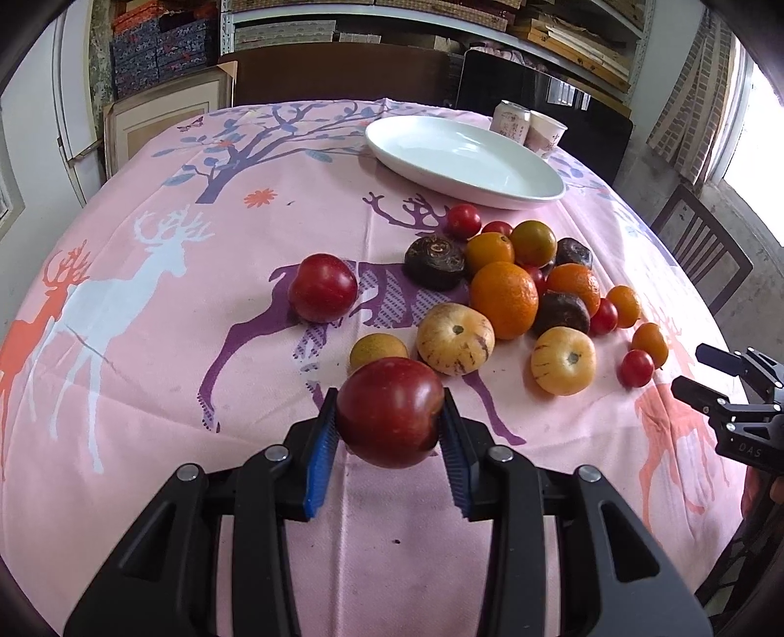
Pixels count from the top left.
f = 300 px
To place the dark red apple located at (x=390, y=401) at the dark brown fruit located at (x=559, y=308), which direction across the image would it travel, left or right? -> right
Can you tell me if the dark red apple is too wide for a gripper that opens to 8cm? -> no
Does sliding the dark red apple across to the dark brown fruit located at (x=559, y=308) bring it closer to the camera or take it farther from the camera? -> farther
Toward the white plate located at (x=466, y=162): does the dark red apple go closer to the camera or farther from the camera? -> farther
Does the orange located at (x=504, y=295) lie closer to the camera than the dark red apple, or farther from it? -> farther
When the dark brown fruit located at (x=559, y=308) is moved to the white plate located at (x=466, y=162), is the motion up or down in the image? -> up
